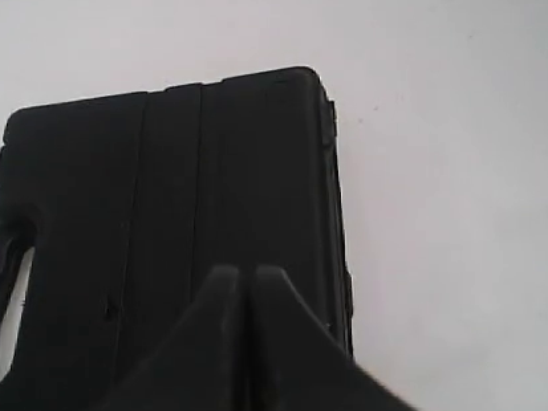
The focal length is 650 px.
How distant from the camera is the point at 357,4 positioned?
0.491 m

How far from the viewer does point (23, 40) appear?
0.547 m

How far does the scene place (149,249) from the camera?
359mm

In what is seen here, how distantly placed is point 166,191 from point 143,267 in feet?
0.153

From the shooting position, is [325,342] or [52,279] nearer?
[325,342]

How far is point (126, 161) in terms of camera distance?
15.46 inches

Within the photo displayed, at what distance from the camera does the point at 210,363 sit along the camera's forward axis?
0.083 m

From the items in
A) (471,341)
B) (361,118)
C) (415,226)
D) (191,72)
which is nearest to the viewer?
(471,341)

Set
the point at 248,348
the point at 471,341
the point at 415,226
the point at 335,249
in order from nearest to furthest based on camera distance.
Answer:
1. the point at 248,348
2. the point at 335,249
3. the point at 471,341
4. the point at 415,226

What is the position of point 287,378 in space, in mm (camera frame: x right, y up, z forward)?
(2, -21, 80)

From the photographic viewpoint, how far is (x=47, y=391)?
13.28 inches

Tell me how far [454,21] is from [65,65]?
303mm

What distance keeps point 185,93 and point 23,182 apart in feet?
0.379

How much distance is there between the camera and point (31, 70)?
52.7cm

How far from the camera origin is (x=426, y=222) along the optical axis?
0.400 m

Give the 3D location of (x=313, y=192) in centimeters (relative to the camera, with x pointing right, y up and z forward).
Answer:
(2.1, 0.7, 34.9)

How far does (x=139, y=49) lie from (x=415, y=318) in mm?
299

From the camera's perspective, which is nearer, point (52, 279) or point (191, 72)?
point (52, 279)

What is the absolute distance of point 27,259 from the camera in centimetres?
41.7

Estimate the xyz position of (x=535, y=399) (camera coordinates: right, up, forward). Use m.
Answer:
(0.131, -0.097, 0.346)

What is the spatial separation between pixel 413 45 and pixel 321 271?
0.697 feet

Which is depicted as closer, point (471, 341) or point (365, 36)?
point (471, 341)

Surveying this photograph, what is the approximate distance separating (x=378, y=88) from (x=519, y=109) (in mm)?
90
